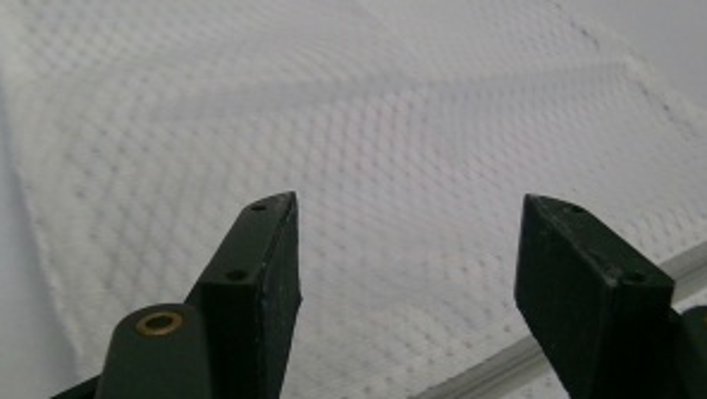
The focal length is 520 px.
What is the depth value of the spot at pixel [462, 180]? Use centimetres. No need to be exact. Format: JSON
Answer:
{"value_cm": 20}
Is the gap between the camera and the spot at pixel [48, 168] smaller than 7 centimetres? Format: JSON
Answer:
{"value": false}
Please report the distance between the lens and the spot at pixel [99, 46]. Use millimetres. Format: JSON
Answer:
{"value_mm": 199}
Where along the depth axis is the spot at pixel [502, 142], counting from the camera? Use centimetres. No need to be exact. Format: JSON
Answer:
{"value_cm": 23}
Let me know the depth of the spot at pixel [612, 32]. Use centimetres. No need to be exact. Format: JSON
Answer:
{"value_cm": 30}
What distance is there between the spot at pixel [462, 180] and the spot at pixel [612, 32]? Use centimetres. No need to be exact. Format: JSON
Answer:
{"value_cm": 17}
